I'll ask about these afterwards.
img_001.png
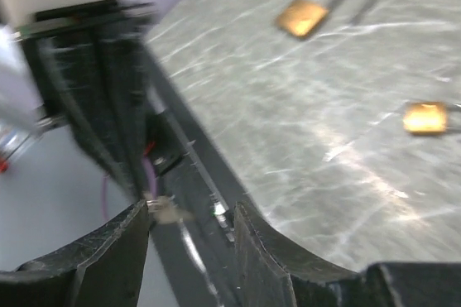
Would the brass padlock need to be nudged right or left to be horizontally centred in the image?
left
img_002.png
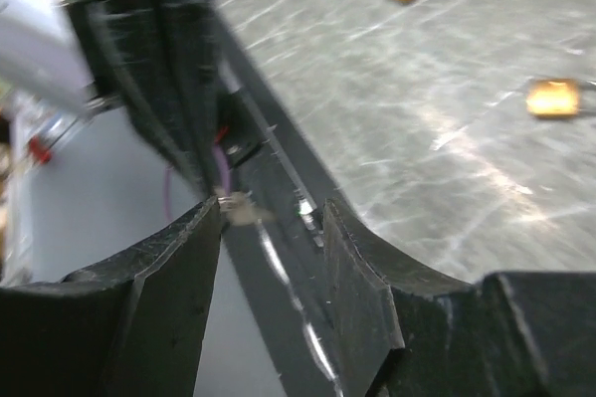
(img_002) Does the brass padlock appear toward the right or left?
right
